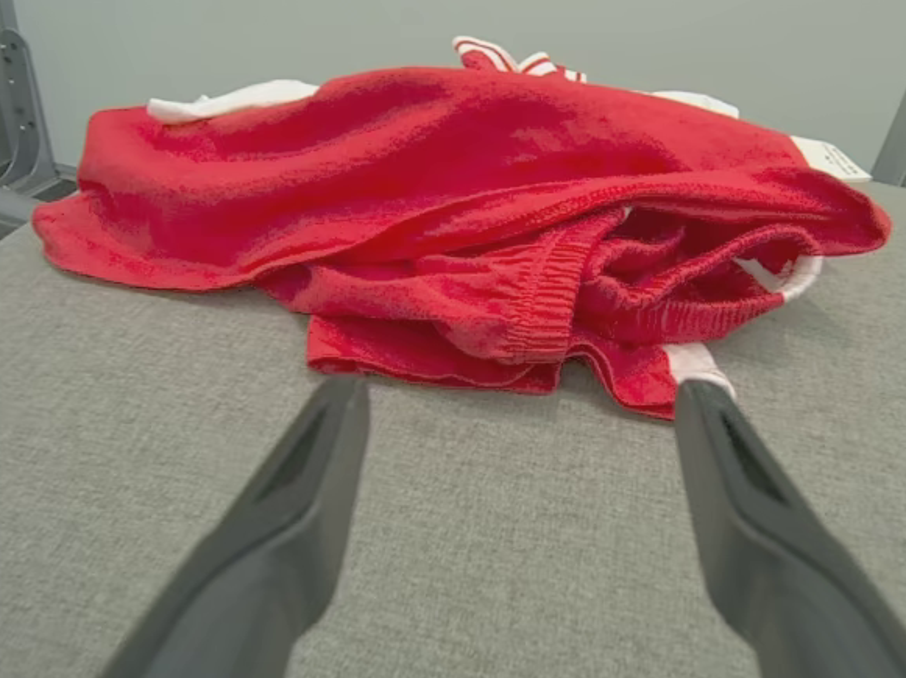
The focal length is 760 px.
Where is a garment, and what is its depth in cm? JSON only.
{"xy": [504, 220], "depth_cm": 26.0}
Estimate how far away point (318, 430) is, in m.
0.09
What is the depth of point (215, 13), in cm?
82.0
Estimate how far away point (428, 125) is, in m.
0.27
